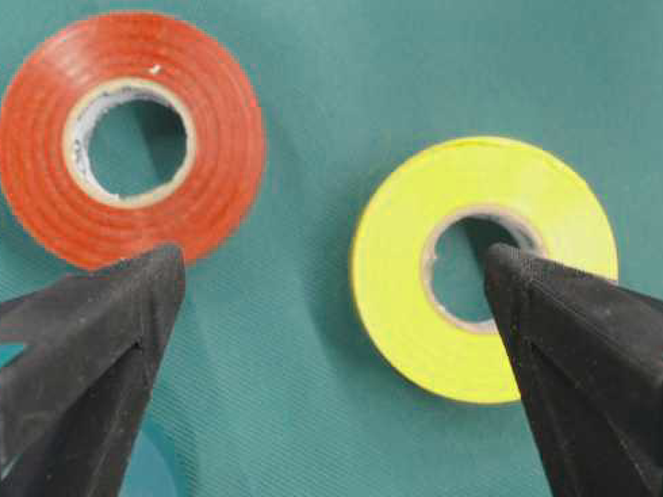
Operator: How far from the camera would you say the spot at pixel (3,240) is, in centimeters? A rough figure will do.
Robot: 25 centimeters.
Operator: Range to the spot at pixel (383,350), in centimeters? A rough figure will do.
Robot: 24 centimeters.
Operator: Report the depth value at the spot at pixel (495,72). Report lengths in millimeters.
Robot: 264 millimeters.
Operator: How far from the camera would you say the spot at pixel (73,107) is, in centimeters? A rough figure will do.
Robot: 24 centimeters.
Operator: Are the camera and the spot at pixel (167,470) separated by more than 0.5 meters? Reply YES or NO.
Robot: NO.
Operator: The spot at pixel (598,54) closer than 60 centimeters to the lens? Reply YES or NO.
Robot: YES.
